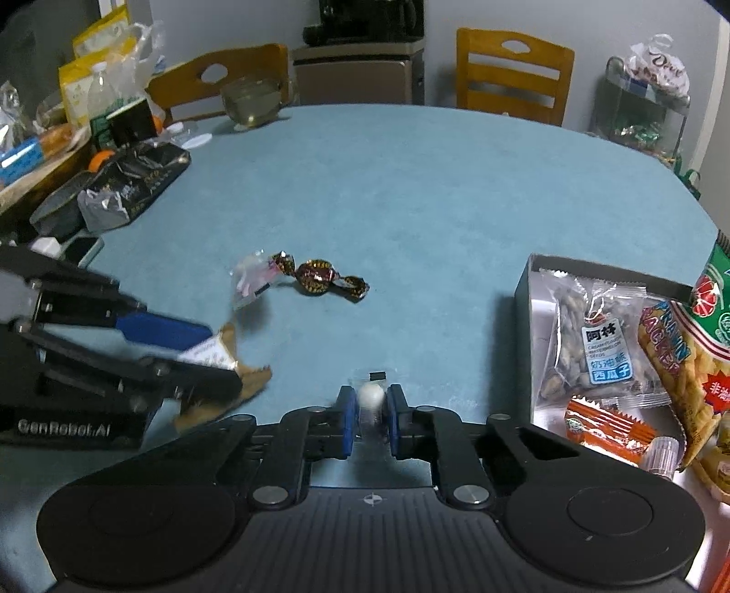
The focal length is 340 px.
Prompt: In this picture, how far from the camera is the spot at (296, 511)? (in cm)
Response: 5.1cm.

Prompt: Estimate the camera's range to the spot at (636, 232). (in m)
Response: 0.280m.

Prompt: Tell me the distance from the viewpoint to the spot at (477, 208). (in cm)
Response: 30.3cm.

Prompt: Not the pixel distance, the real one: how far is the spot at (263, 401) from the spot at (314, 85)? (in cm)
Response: 117.3cm.

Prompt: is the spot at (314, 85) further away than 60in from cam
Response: No.

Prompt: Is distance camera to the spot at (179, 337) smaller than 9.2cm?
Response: No.

